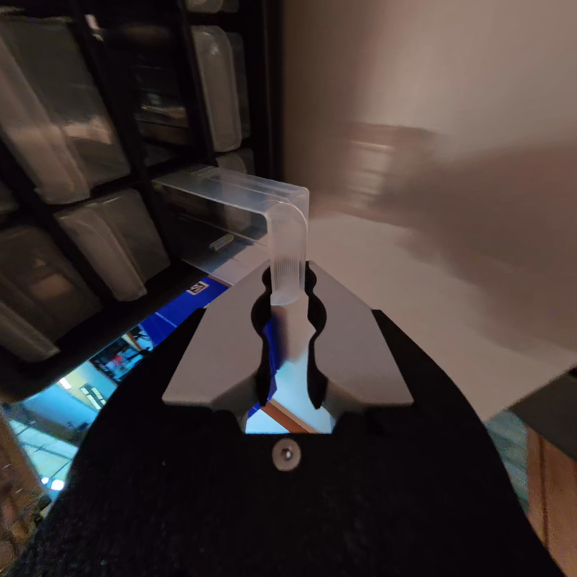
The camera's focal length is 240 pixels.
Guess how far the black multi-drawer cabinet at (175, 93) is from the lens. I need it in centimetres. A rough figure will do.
Depth: 14cm.
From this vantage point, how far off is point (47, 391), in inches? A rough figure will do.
About 189in.
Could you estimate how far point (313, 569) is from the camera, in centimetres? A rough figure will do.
4cm or so.
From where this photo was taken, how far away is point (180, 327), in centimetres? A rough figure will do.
9cm from the camera.
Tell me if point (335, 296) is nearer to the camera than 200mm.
Yes
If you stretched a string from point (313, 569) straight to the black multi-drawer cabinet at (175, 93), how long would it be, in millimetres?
Looks like 194mm.
